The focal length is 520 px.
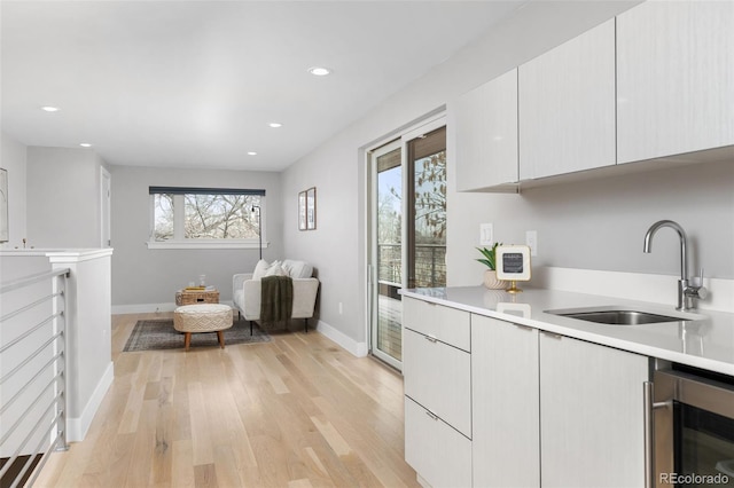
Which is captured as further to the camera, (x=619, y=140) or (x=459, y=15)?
(x=459, y=15)

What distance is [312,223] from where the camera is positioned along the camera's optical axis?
22.1ft

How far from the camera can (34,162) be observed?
21.0 feet

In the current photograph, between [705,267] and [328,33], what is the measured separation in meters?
2.22

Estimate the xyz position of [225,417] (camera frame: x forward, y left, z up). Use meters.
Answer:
(3.29, 0.89, -1.09)

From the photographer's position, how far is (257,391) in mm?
3861

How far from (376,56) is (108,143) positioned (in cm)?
424

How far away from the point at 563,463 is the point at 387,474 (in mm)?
1209

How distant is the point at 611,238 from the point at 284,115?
11.3 feet

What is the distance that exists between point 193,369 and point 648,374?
160 inches

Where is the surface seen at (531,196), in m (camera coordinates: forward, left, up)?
(2.61, -0.82, 0.24)

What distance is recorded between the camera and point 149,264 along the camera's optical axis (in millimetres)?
8164

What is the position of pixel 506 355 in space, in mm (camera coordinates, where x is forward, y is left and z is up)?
(1726, -459, -368)

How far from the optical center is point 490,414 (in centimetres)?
182

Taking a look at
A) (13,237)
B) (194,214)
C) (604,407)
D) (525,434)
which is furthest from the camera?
(194,214)

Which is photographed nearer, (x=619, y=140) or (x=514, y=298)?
(x=619, y=140)

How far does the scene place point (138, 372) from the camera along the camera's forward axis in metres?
4.43

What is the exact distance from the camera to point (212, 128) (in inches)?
214

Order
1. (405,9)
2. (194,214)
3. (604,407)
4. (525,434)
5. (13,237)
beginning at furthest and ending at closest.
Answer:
(194,214)
(13,237)
(405,9)
(525,434)
(604,407)

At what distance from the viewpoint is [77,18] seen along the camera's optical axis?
277 cm

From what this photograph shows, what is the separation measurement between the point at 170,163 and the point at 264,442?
593 cm

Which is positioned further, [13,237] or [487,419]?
[13,237]

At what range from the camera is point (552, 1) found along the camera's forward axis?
243 centimetres
